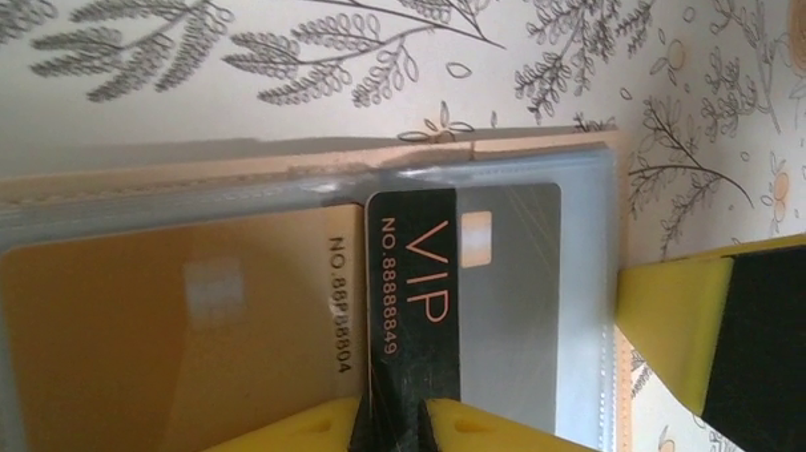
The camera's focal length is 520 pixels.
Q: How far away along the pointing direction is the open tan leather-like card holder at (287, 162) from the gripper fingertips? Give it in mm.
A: About 19mm, forward only.
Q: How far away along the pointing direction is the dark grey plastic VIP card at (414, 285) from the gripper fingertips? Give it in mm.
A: About 14mm, forward only.
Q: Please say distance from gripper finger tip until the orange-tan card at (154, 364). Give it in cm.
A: roughly 4.2cm
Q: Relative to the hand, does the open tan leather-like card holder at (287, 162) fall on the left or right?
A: Left for the open tan leather-like card holder at (287, 162).
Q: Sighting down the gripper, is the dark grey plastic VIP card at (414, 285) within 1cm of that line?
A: no
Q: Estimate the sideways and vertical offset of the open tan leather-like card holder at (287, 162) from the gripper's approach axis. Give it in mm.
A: To line the gripper up with the open tan leather-like card holder at (287, 162) in its own frame, it should move 19mm to the left and 43mm up.
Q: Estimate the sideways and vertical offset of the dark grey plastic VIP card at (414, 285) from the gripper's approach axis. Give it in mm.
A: To line the gripper up with the dark grey plastic VIP card at (414, 285) in its own frame, it should move 4mm to the right and 20mm up.
